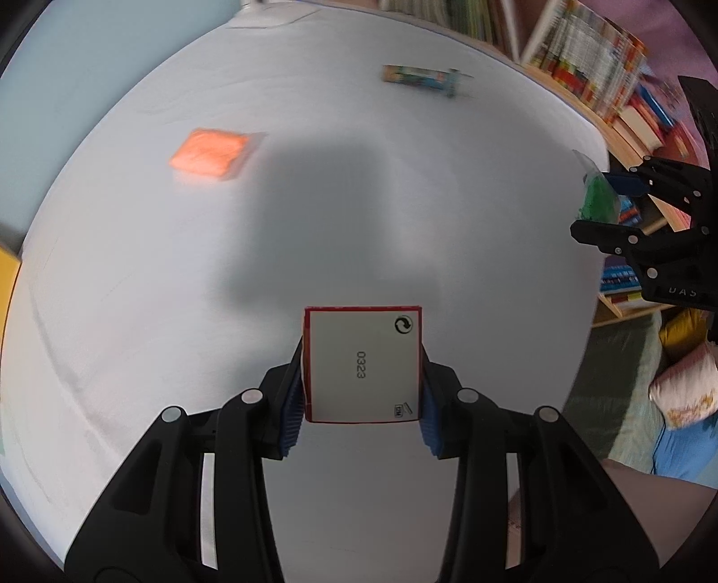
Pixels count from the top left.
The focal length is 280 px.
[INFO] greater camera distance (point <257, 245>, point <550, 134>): point <550, 134>
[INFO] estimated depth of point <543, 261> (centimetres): 19.0
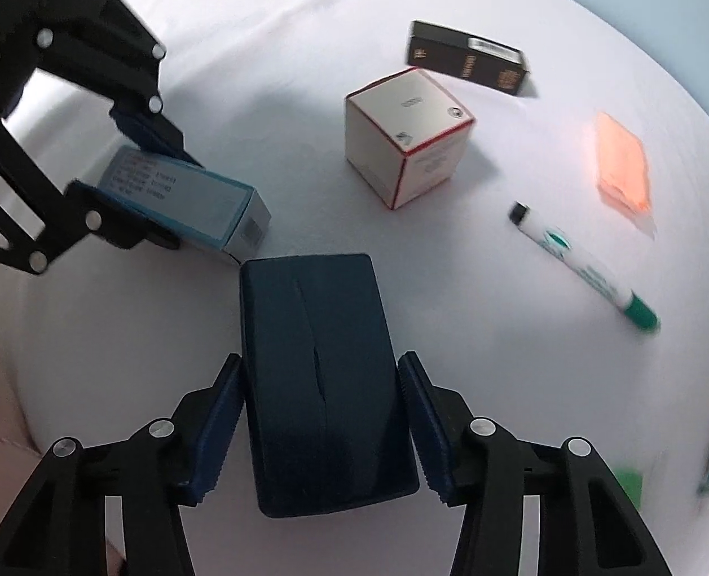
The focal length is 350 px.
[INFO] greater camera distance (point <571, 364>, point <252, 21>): point <252, 21>
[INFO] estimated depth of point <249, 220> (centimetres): 13.5
